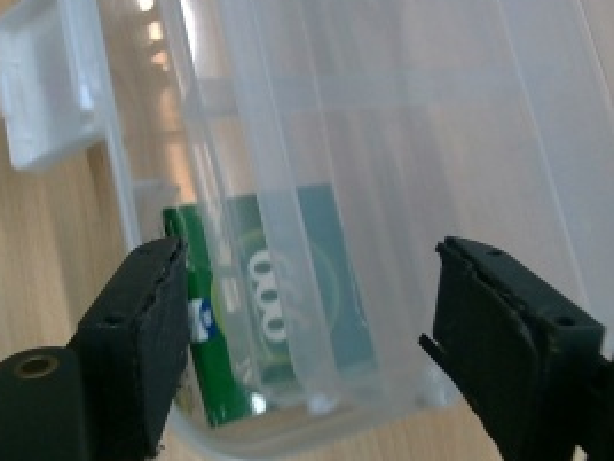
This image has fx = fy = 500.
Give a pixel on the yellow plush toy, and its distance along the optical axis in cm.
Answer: Yellow plush toy not found.
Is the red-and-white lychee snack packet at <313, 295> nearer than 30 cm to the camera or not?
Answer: Red-and-white lychee snack packet not visible.
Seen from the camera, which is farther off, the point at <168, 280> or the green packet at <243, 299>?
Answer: green packet at <243, 299>
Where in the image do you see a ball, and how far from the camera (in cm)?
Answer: No ball visible.
